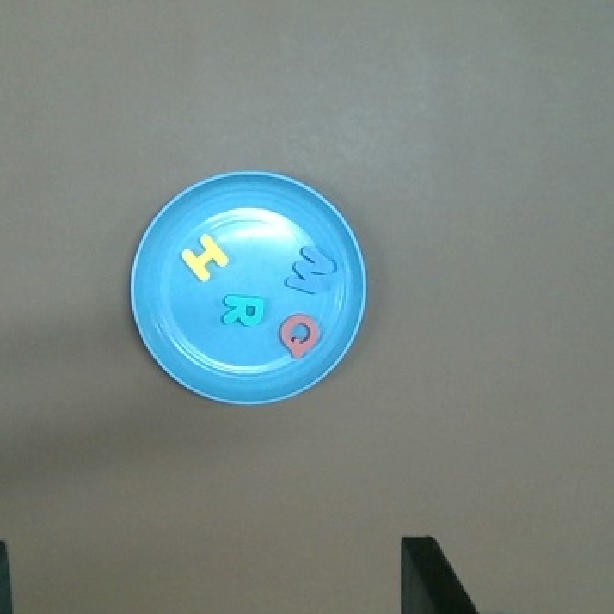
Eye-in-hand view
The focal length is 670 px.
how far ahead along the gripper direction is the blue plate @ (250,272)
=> 16.6 inches
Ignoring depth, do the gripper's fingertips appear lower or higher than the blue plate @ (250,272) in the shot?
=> lower
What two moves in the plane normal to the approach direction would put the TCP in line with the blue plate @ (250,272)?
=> 0.5 inches right, then 1.6 inches up
